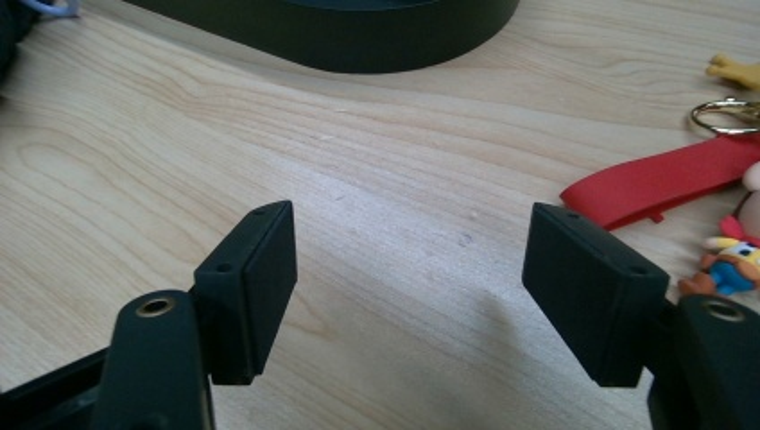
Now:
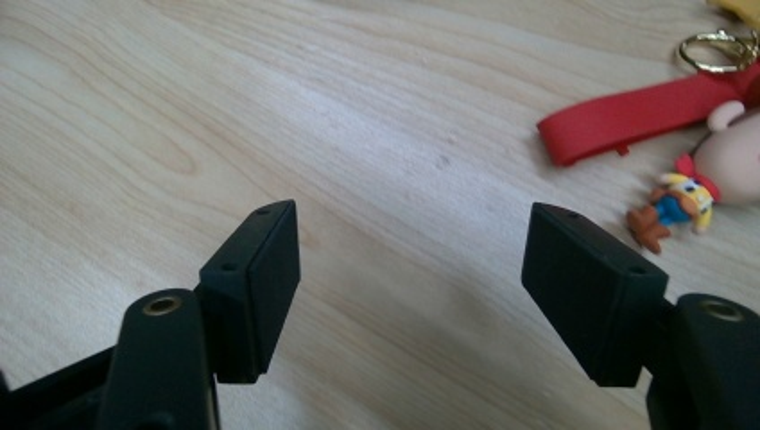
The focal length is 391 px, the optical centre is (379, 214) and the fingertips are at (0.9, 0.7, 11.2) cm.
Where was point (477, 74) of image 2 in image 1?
[491, 152]
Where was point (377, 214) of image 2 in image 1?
[399, 298]
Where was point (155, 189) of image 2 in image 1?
[163, 281]
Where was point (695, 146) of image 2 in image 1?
[735, 208]
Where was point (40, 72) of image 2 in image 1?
[66, 173]
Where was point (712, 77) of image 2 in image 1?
[733, 140]
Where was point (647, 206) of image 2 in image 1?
[700, 274]
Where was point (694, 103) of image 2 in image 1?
[721, 165]
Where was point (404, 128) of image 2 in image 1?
[422, 207]
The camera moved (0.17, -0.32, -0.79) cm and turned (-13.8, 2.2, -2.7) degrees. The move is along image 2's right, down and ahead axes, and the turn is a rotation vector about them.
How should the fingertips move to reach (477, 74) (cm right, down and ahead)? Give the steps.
In image 1: (491, 152)
Lens distortion: small, but the shift is too small to rely on once the turn is undone
Estimated depth ~ 14.6 cm
Right of the camera = (x - centre x) * depth / focal length = (477 - 379) * 14.6 / 391 = 3.7 cm
Down from the camera = (y - centre y) * depth / focal length = (74 - 214) * 14.6 / 391 = -5.2 cm
From the fingertips = (right, down, depth) - fingertips = (3.7, -5.2, 14.6) - (0.9, 0.7, 11.2) = (2.8, -5.9, 3.4) cm
Between the fingers? no
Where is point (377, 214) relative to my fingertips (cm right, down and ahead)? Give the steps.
In image 1: (399, 298)
Lens distortion: small
With the camera's turn undone = (399, 298) rotated by (13.8, -2.2, 2.7) degrees = (382, 203)
Disparity in y = 203 - 214 = -11 px
Pixels from centre = 203 - 214 = -11 px
Depth = (focal length * move down - pixels from centre * move ahead) / disparity = (391 * (-0.32) - (-11) * (-0.79)) / (-11) = (-125.12 - 8.69) / (-11) = -133.81 / (-11) = 12.2 cm
Right of the camera = (x - centre x) * depth / focal length = (377 - 379) * 12.2 / 391 = -0.1 cm
Down from the camera = (y - centre y) * depth / focal length = (214 - 214) * 12.2 / 391 = 0.0 cm
From the fingertips = (right, down, depth) - fingertips = (-0.1, 0.0, 12.2) - (0.9, 0.7, 11.2) = (-1.0, -0.7, 1.0) cm
Between the fingers? maybe
